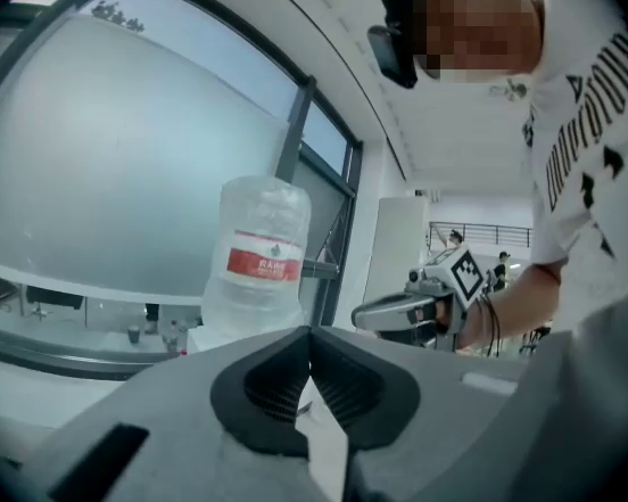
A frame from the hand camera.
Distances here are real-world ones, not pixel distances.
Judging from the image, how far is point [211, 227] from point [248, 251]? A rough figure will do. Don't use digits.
Five hundred sixty-nine millimetres
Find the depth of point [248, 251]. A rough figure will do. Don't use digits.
Three hundred eighty-seven millimetres
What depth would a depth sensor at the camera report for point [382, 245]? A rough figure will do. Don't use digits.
One thousand four hundred eighty-eight millimetres
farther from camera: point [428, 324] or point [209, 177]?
Point [209, 177]
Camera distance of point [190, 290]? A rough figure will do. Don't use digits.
Seven hundred fifty-one millimetres
